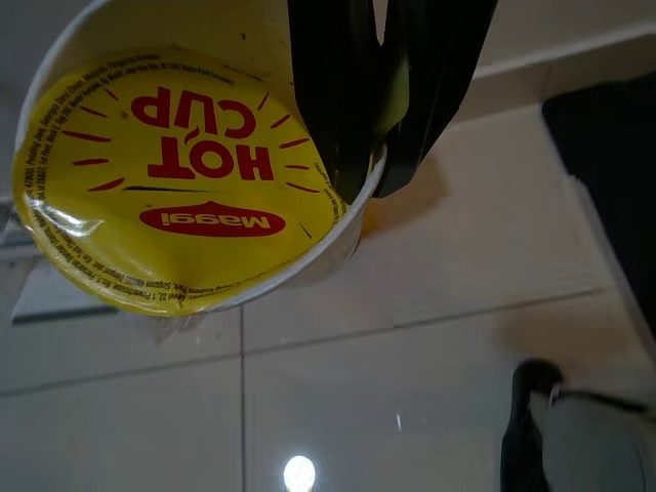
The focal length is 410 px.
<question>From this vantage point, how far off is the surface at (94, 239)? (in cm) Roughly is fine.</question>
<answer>Roughly 10 cm from the viewpoint.</answer>
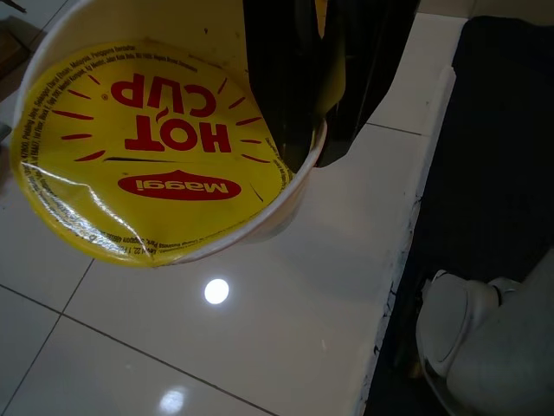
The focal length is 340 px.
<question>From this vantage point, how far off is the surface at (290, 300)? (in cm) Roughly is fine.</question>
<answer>Roughly 65 cm from the viewpoint.</answer>
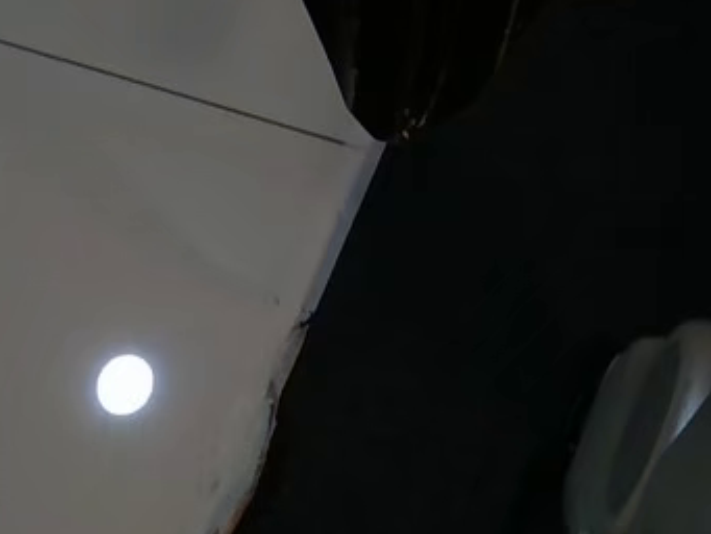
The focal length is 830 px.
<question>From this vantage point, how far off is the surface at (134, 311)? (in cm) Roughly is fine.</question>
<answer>Roughly 65 cm from the viewpoint.</answer>
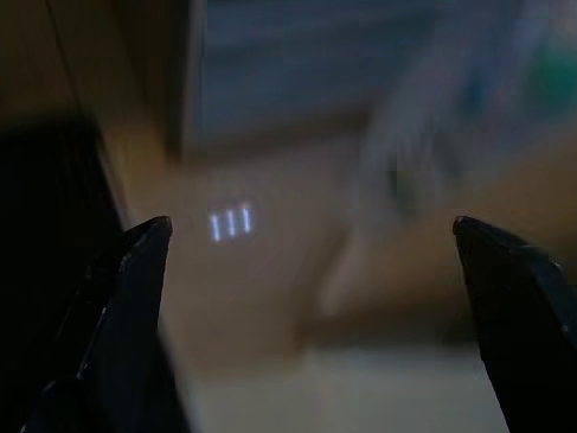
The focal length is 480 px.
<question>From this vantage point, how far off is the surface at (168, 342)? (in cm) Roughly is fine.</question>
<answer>Roughly 67 cm from the viewpoint.</answer>
